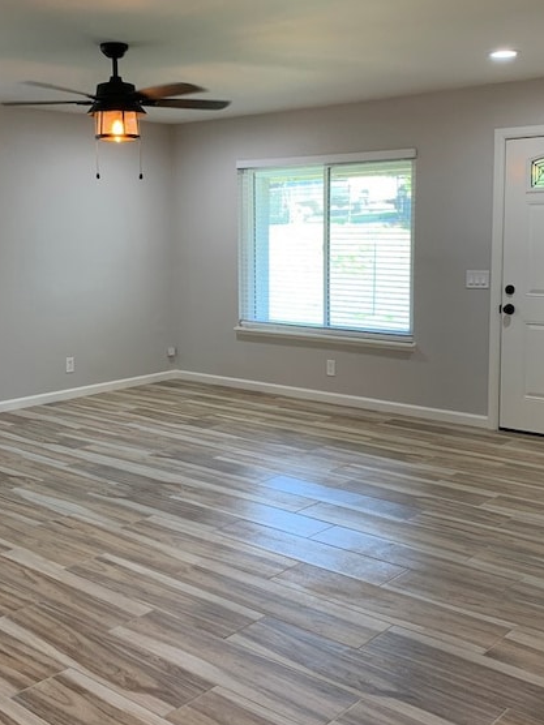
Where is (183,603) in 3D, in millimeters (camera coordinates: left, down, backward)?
(370, 997, -3304)

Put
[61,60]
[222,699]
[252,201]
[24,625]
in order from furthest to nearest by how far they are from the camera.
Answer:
[252,201]
[61,60]
[24,625]
[222,699]

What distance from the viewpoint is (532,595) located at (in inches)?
134

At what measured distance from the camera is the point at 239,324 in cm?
757

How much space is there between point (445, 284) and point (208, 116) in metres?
2.78

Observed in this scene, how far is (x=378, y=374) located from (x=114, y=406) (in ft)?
7.64

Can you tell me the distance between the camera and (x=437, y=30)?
4088 millimetres

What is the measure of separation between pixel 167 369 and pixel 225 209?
5.84 ft

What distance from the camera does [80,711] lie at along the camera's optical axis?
8.44 ft

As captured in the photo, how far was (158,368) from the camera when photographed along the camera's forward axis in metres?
8.00

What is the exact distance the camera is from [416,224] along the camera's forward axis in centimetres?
623

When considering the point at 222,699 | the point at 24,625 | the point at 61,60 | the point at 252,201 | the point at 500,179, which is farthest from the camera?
the point at 252,201

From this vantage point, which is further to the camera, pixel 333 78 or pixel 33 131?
pixel 33 131

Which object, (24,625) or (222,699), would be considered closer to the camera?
(222,699)

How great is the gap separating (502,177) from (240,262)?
2.65 m

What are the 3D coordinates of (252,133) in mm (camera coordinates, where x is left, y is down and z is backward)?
(181, -2109, -7140)

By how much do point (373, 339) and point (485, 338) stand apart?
3.24 feet

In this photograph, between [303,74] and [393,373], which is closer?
[303,74]

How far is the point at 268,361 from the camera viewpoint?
291 inches

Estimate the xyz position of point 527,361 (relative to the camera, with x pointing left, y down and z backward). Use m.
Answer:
(-1.87, -0.01, -5.84)

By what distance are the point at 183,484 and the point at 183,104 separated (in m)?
2.25

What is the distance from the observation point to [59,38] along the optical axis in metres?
4.09

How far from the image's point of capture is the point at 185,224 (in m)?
7.81
